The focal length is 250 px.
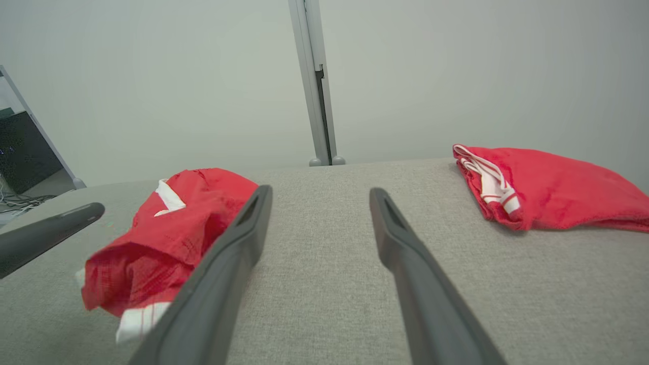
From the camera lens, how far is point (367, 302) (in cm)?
20.5

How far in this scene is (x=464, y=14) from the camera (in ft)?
1.68

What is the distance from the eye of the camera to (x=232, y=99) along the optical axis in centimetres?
68.4

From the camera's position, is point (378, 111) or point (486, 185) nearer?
point (486, 185)

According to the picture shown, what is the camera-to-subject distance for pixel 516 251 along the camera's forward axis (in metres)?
0.23

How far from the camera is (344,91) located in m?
0.63

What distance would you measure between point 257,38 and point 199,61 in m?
0.18

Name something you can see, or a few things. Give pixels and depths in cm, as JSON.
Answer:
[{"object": "garment", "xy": [167, 233], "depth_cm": 19.4}]

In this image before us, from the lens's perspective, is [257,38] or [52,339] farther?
[257,38]

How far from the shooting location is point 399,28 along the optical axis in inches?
21.40

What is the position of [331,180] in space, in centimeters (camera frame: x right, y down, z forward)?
(1.3, 0.2, 39.4)

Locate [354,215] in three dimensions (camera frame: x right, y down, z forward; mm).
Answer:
(38, 44, 300)

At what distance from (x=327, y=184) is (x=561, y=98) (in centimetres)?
61.5

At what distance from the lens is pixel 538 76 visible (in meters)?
0.55

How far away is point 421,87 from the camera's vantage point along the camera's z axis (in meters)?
0.60

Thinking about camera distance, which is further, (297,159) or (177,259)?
(297,159)

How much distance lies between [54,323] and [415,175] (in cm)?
45.5

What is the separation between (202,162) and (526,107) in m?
0.92
